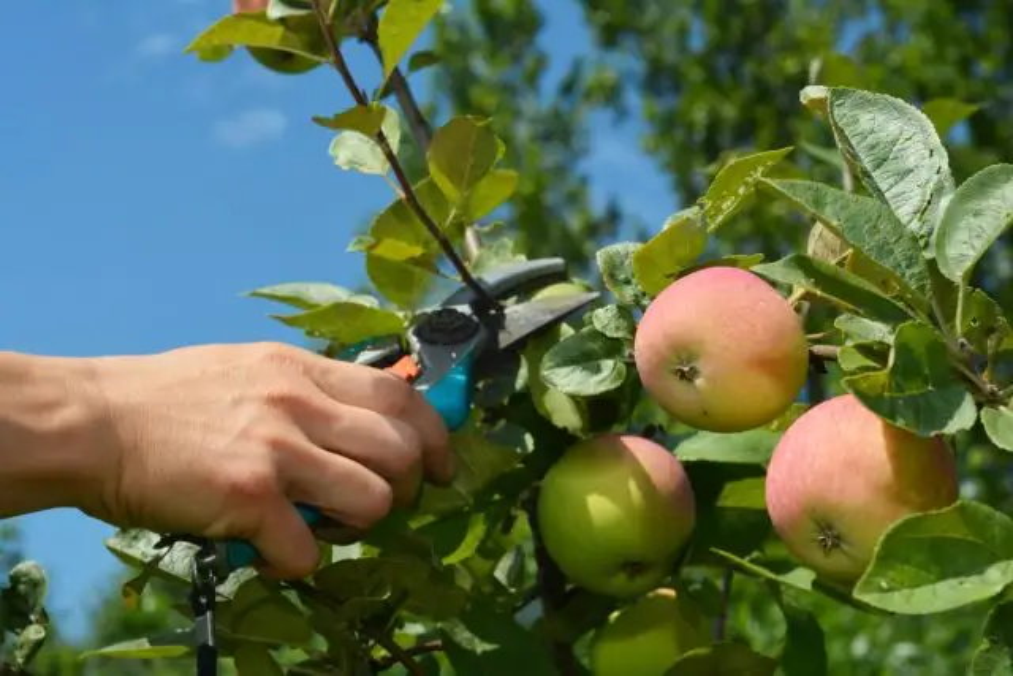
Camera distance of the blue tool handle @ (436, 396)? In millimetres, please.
971 mm
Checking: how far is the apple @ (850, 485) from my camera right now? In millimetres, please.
802 mm
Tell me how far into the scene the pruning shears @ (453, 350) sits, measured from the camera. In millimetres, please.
991 mm
